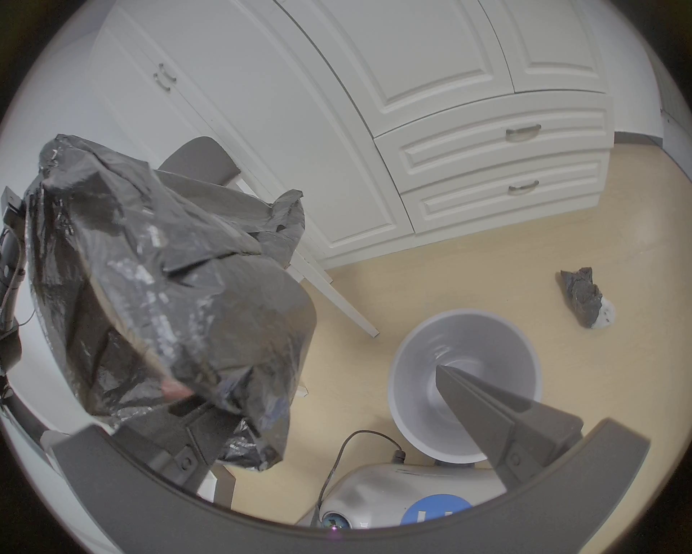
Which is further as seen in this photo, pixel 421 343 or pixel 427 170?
pixel 427 170

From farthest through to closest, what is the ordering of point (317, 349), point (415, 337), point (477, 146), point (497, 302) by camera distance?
1. point (317, 349)
2. point (497, 302)
3. point (477, 146)
4. point (415, 337)

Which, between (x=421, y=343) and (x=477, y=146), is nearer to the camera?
(x=421, y=343)

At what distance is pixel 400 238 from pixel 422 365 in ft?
1.59

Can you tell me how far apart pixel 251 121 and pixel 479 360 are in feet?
2.85

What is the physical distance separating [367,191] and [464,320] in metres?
0.47

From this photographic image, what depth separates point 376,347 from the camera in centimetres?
57.6

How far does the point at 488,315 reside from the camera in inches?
9.74

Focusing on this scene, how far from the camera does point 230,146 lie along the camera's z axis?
0.47 meters

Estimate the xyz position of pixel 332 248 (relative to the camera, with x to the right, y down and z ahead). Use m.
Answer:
(-0.058, -0.127, 0.804)

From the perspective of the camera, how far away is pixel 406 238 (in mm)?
702

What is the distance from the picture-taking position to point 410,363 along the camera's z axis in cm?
32.0

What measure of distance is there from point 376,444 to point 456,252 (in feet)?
2.16

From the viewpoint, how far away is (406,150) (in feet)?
1.41

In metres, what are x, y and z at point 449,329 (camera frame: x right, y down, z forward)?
(0.188, 0.093, 0.307)

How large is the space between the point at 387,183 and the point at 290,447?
3.037ft

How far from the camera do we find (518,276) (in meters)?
0.44

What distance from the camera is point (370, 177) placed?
0.52 m

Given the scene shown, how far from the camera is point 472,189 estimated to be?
0.47 m

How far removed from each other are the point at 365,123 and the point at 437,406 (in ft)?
2.42

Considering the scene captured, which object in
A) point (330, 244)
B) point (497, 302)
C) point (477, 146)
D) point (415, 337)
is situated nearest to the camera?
point (415, 337)

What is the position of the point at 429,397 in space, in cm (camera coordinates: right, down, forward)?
(21.1, 30.1, 39.7)

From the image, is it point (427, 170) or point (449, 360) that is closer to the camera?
point (449, 360)
